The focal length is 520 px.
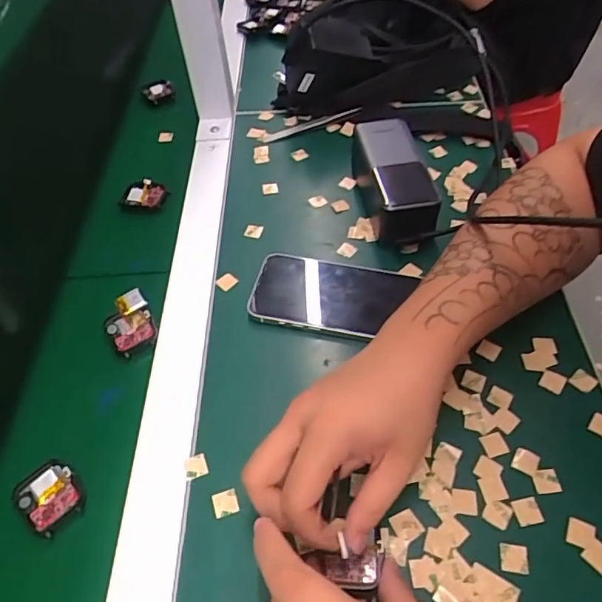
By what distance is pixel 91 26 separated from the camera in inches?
51.51

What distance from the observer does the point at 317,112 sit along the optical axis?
0.604 metres

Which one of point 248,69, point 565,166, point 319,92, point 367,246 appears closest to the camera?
point 565,166

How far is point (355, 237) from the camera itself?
492 mm

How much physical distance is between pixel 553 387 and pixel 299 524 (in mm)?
223

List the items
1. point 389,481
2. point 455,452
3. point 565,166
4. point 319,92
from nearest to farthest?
point 389,481
point 455,452
point 565,166
point 319,92

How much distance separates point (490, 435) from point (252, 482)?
175 mm

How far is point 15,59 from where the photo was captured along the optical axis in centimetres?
115.4

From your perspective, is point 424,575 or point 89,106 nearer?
point 424,575

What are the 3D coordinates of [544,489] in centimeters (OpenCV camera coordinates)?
(16.0, 12.4, 33.7)

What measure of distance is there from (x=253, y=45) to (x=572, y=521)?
717mm

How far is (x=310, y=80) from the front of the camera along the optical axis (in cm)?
57.5

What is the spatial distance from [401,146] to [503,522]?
1.169 feet

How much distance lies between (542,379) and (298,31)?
17.07 inches

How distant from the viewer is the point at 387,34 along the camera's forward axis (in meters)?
0.633

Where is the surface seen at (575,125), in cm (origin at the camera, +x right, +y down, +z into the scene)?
(99.2, -63.4, 185.9)

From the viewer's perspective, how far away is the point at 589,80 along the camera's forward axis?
5.701 ft

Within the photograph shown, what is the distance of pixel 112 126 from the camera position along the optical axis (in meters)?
1.363

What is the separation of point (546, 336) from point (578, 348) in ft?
0.079

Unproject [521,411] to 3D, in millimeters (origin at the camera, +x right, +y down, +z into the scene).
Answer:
(159, 80, 373)

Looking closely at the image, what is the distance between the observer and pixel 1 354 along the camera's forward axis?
3.101 feet

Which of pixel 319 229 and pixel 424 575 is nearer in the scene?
pixel 424 575

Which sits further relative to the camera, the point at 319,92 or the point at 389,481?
the point at 319,92
